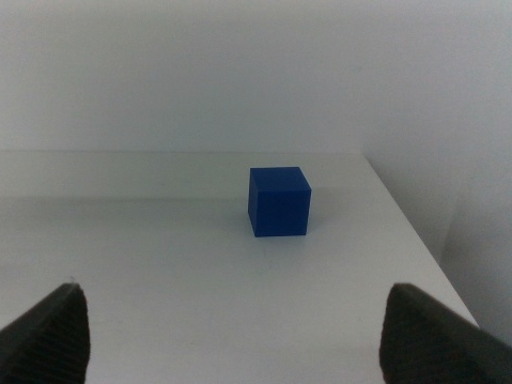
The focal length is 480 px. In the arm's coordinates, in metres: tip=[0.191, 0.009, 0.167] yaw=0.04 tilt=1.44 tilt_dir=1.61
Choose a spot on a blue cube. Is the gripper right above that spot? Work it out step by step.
Blue cube: at (280, 189)
Going straight down, the gripper lands: below the image
Gap right in the image ~ 0.060 m
Gap up in the image ~ 0.309 m
Image right, in the arm's axes = (cos(yaw), sin(yaw)) = (cos(0.04), sin(0.04)) = (0.999, 0.040)
Image up, in the arm's axes = (-sin(yaw), cos(yaw)) = (-0.040, 0.999)
Move = gap right * image right + gap up * image up = 0.060 * (0.999, 0.040) + 0.309 * (-0.040, 0.999) = (0.048, 0.311) m
New position = tip + move = (0.191, 0.009) + (0.048, 0.311) = (0.239, 0.320) m
Distance to move = sqrt(0.048**2 + 0.311**2) = 0.315 m
Lined up (within 0.02 m)? 0.315 >= 0.02, so no
